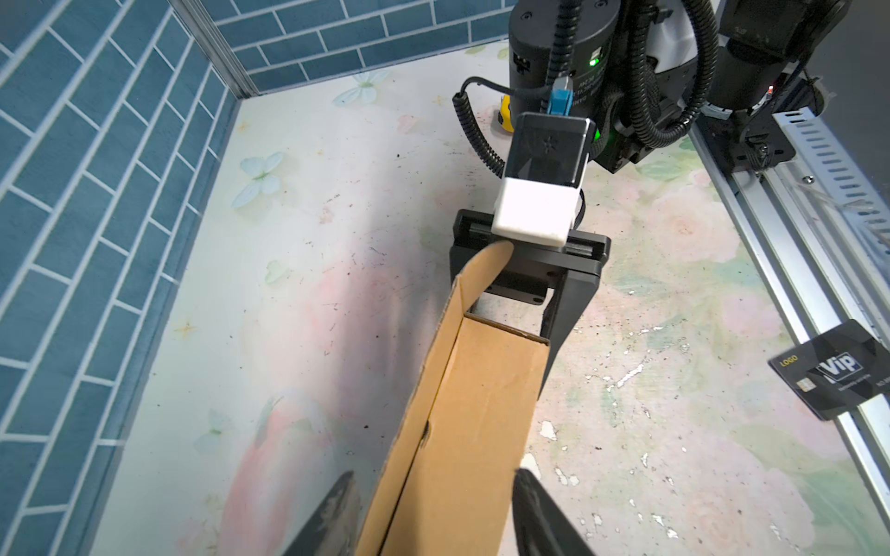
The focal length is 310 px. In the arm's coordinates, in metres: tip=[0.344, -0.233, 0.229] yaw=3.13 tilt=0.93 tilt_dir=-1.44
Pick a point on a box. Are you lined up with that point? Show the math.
Box: pixel (440, 502)
Where the gripper would land if lowered vertically: (455, 478)
Gap right in the picture ≈ -0.007 m
Gap up in the picture ≈ -0.009 m
Picture right, in the arm's axes = (cos(yaw), sin(yaw)) = (cos(3.13), sin(3.13)) = (-1.000, 0.012)
Picture up, in the arm's axes = (-sin(yaw), cos(yaw)) = (-0.012, -1.000)
Move = gap right × picture right + gap up × picture up = -0.007 × (-1.000, 0.012) + (-0.009) × (-0.012, -1.000) = (0.007, 0.009) m
Target = tip + move = (0.344, -0.233) + (0.007, 0.009) = (0.351, -0.224) m
Distance to move = √(0.007² + 0.009²) = 0.011 m
Lined up (within 0.02 m)? 0.011 < 0.02, so yes
